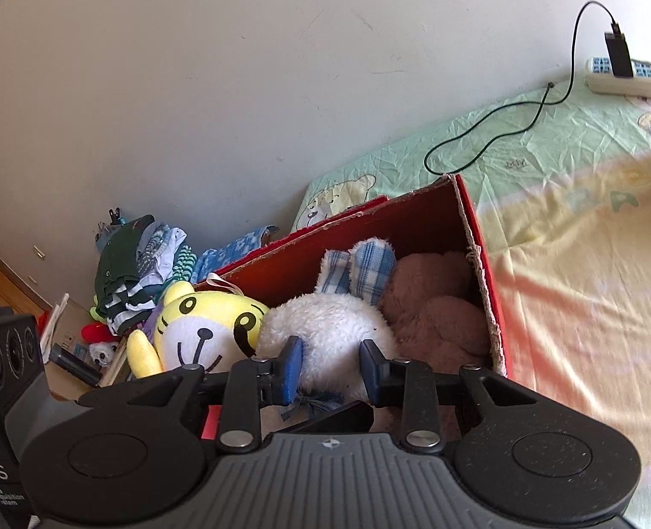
Relative to the spot at (142, 75), how far back does the spot at (61, 237) sit? The distance from the camera to the spot at (61, 237) minus the distance to the spot at (142, 75) comes out to 0.502 m.
closest to cam between the spot at (503, 304) and the spot at (540, 338)? Between the spot at (540, 338) and the spot at (503, 304), the nearer to the camera turns out to be the spot at (540, 338).
At what distance from the camera does the spot at (222, 143) appear? The spot at (222, 143) lies at roughly 0.617 m from the camera.
